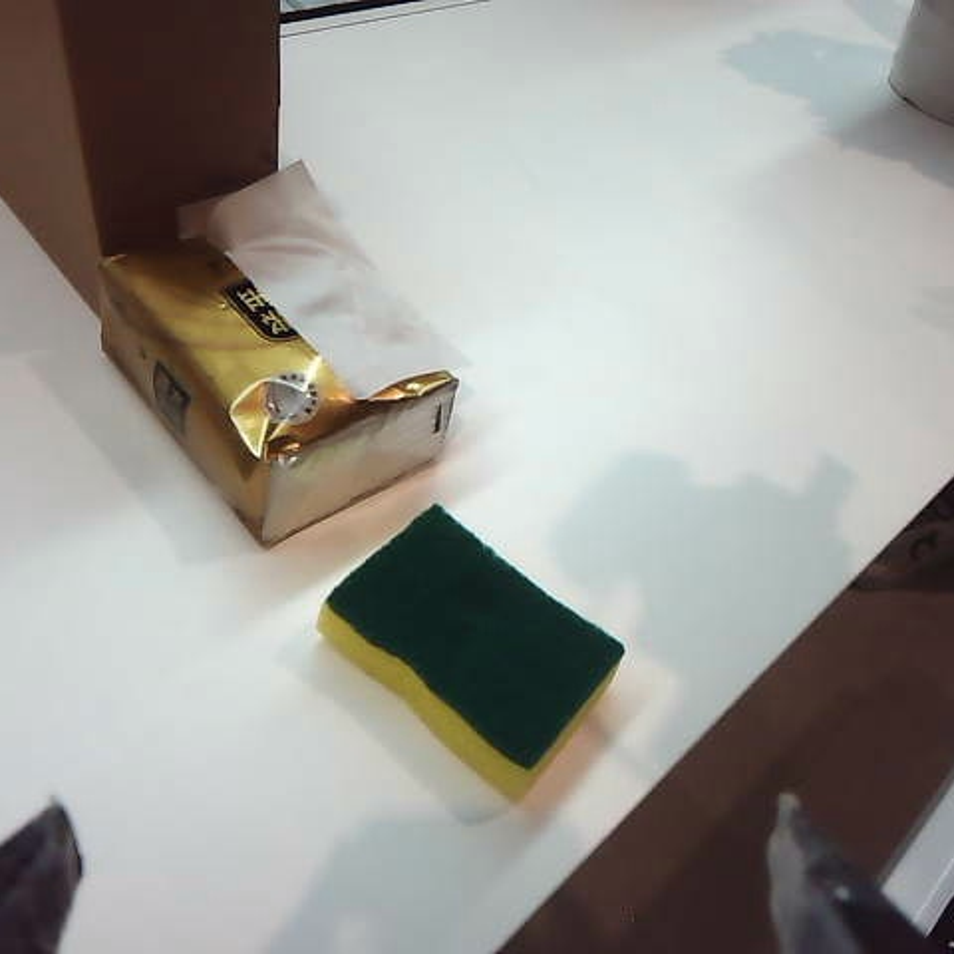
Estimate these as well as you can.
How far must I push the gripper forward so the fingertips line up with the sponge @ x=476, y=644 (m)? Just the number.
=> 0.210
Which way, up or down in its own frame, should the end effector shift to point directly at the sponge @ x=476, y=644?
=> down
